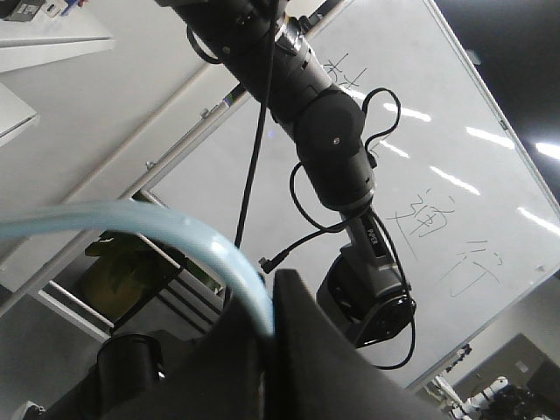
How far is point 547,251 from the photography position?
139.3 centimetres

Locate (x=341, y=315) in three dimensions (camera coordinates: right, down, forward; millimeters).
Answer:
(85, 142, 500)

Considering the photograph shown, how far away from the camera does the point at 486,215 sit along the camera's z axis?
1311mm

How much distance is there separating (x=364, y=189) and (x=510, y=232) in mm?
1145

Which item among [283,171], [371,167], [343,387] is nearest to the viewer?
[343,387]

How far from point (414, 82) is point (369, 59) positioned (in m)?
0.142

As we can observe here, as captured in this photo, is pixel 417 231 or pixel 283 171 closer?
pixel 283 171

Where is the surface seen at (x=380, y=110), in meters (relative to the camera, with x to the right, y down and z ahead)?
(0.299, -0.221, 1.152)

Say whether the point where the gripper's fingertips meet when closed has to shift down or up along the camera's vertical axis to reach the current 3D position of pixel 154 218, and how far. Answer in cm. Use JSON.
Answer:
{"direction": "up", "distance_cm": 2.5}

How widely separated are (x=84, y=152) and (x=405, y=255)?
3.420 feet

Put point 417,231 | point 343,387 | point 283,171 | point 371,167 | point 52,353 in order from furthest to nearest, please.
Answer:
point 52,353 > point 417,231 > point 283,171 > point 371,167 > point 343,387

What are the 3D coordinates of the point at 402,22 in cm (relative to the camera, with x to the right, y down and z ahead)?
(33.8, -43.3, 108.9)

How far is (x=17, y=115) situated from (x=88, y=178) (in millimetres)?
365

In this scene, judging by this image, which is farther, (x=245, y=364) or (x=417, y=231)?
(x=417, y=231)

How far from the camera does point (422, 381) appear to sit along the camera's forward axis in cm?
145.9

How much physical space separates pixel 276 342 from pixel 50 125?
139.6 centimetres

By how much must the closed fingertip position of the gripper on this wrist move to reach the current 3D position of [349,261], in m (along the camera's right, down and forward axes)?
(0.091, 0.047, 0.366)

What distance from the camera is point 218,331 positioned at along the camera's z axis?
8.3 centimetres

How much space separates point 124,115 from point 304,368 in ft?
4.492

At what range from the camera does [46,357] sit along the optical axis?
1571mm

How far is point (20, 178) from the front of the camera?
133.9 centimetres

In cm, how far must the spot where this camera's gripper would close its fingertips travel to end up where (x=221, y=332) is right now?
3.9

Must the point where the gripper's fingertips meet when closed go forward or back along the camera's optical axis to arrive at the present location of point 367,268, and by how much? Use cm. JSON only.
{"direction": "forward", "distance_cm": 35.1}

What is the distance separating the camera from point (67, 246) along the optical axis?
3.914 ft

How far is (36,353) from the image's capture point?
1.550 m

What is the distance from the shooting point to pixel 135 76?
1296 mm

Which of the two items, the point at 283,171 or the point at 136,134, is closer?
the point at 283,171
